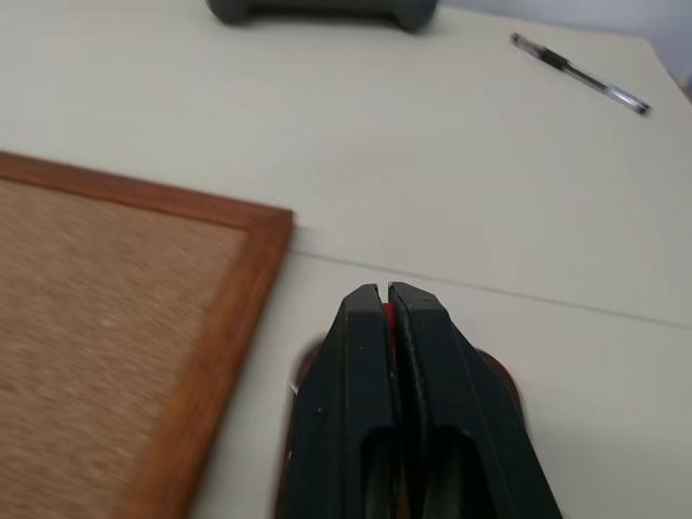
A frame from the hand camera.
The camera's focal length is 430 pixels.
1. is the surface at (466, 306) more distant from the lens than the surface at (362, 341)
Answer yes or no.
yes
2. How far does the surface at (414, 39) lie from the point of view of this shot?
about 39.8 centimetres
3. For the surface at (188, 289) and the surface at (30, 450), whose distance to the camera is larger?
the surface at (188, 289)
4. how far away is the surface at (621, 316) from the camera in this shot
about 20.9 centimetres
5. Work out how far the surface at (522, 315) is from the surface at (30, 450).
about 20.2 centimetres
